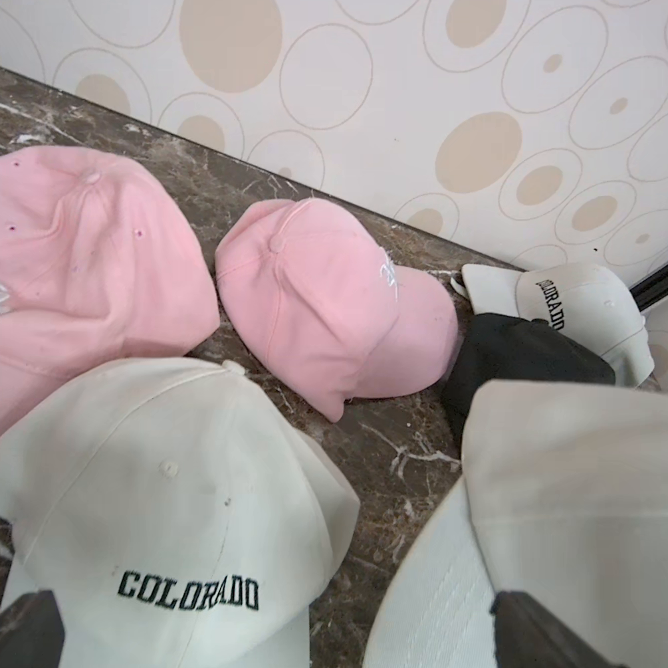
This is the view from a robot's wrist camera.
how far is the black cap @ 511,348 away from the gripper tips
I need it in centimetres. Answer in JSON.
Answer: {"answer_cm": 40}
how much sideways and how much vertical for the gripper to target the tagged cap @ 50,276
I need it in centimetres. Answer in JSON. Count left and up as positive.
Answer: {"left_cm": 14, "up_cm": 0}
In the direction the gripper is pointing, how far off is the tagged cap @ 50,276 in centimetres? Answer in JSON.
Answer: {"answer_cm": 21}
